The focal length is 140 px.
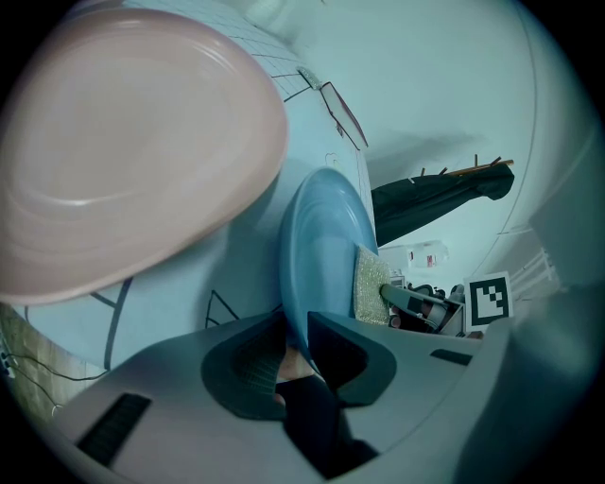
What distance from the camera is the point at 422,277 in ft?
5.54

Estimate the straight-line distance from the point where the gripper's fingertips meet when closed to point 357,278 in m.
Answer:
0.11

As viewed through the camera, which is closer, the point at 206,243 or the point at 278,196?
the point at 206,243

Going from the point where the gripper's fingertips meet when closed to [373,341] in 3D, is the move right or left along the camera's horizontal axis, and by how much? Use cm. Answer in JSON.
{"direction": "right", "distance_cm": 2.7}

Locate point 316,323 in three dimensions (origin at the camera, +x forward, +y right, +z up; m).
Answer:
(0.087, 0.011, -0.054)

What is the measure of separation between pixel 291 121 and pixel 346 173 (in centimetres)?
19.0

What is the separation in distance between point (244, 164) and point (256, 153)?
0.046ft

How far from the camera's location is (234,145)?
3.46 inches

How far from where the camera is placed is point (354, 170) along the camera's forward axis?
400mm

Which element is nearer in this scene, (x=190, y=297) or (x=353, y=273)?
(x=190, y=297)

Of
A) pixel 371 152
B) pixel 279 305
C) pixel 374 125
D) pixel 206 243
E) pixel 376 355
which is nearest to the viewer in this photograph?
pixel 376 355

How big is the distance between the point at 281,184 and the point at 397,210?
0.80 m

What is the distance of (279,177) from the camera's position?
0.13m

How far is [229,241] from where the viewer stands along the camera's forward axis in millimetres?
87

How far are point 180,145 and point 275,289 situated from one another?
120mm

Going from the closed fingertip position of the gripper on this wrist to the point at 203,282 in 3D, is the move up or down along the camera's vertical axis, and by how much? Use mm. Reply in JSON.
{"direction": "up", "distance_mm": 31}

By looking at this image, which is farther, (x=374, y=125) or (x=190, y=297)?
(x=374, y=125)

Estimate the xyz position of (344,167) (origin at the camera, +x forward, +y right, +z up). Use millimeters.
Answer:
(314, 109, 182)

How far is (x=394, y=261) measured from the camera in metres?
1.55

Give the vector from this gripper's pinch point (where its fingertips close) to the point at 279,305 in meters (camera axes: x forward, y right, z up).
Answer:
(0.000, -0.024, 0.002)

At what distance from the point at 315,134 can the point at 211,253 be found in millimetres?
267

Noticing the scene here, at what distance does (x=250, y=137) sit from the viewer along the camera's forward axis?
0.10 meters

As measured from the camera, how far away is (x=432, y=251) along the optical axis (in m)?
1.30

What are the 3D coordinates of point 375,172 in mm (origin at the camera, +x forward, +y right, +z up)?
(890, 544, 504)

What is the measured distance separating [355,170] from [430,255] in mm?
1640

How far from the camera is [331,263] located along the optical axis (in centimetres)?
15.2

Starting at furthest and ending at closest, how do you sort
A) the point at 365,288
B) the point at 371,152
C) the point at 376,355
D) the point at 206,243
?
the point at 371,152, the point at 365,288, the point at 206,243, the point at 376,355
